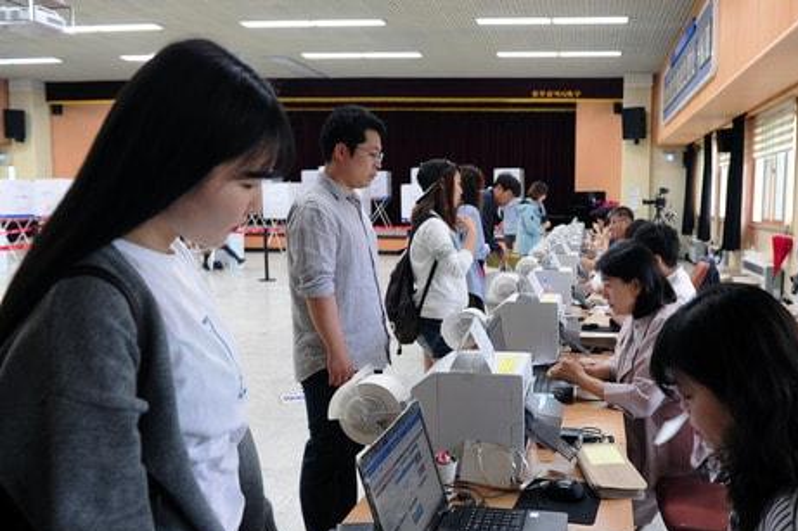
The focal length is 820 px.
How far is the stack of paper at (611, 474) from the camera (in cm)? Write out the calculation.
Endpoints: (586, 443), (630, 499)
True span ≈ 16.6 cm
Span in the image = √((630 - 586)² + (499 - 443)²) = 71 px
Distance = focal length × true span / span in the image = 820 × 16.6 / 71 = 191.7 cm
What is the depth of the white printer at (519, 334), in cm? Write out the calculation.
Endpoints: (487, 329), (560, 329)
True span ≈ 27.5 cm
Span in the image = 560 - 487 = 73 px
Distance = focal length × true span / span in the image = 820 × 27.5 / 73 = 308.9 cm
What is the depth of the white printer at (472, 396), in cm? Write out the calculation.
Endpoints: (411, 395), (527, 395)
True span ≈ 26.5 cm
Span in the image = 527 - 411 = 116 px
Distance = focal length × true span / span in the image = 820 × 26.5 / 116 = 187.3 cm
